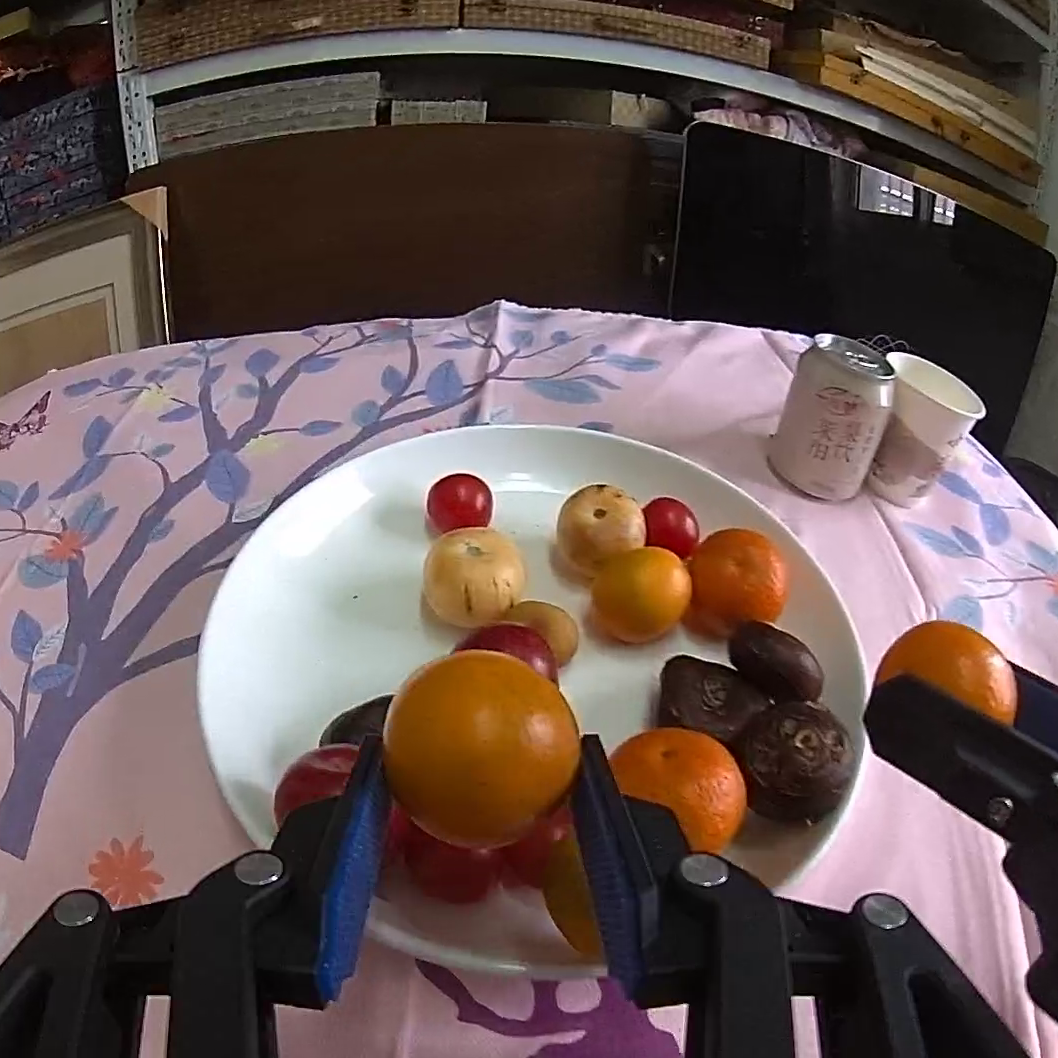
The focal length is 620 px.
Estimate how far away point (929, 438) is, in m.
0.288
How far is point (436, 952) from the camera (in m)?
0.141
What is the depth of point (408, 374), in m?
0.398
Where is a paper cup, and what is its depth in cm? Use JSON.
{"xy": [934, 406], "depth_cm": 27.2}
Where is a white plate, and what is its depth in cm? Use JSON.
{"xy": [317, 623], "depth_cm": 25.1}
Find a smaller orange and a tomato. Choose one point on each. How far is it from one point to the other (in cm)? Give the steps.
Smaller orange: pixel (684, 772), depth ≈ 16.3 cm
Tomato: pixel (462, 501), depth ≈ 27.4 cm
Difference in the image plane ≈ 11.4 cm
Depth difference = 27.4 − 16.3 = 11.1 cm
Straight-line distance = √(difference in the image plane² + depth difference²) = √(11.4² + 11.1²) = 15.9 cm
